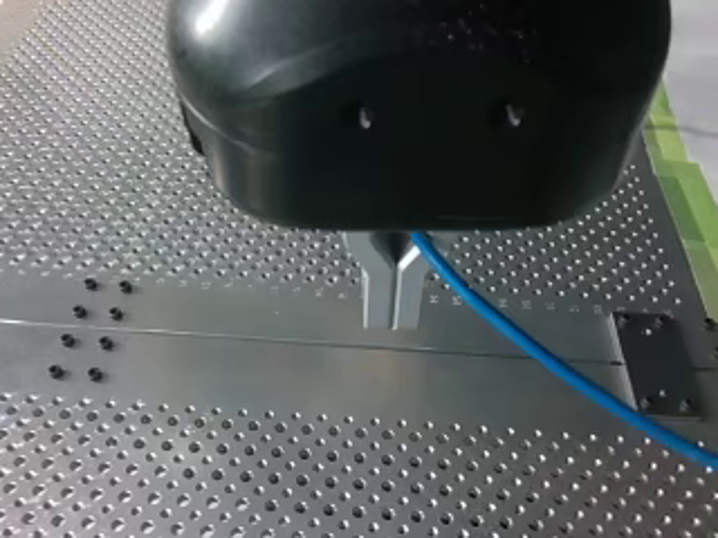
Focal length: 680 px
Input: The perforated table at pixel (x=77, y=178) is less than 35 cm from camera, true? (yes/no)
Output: no
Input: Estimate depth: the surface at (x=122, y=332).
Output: 55.0 cm
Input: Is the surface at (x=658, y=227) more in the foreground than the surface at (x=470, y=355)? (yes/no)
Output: no
